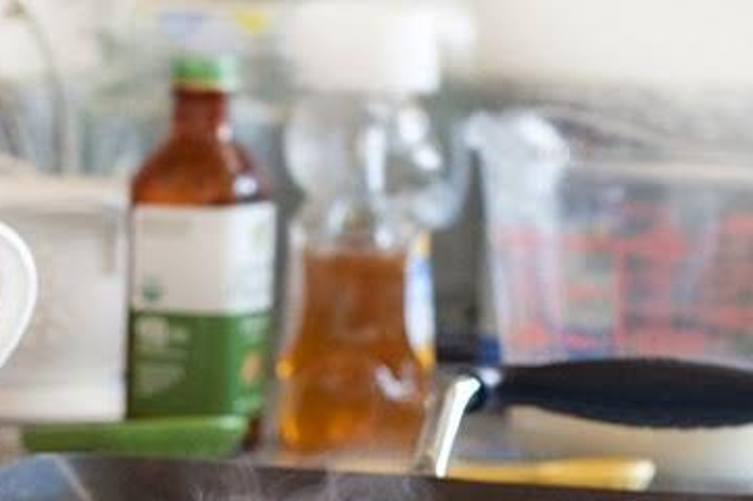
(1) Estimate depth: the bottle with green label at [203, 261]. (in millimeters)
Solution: Maybe 1522 millimeters.
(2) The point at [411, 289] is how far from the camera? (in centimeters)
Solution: It's roughly 158.3 centimeters from the lens.
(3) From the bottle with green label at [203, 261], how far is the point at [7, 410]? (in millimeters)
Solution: I'd say 100 millimeters.
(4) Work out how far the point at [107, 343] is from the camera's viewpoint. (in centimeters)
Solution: About 154.9 centimeters.
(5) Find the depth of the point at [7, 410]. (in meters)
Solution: That's 1.530 meters.
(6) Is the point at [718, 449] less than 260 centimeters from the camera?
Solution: Yes
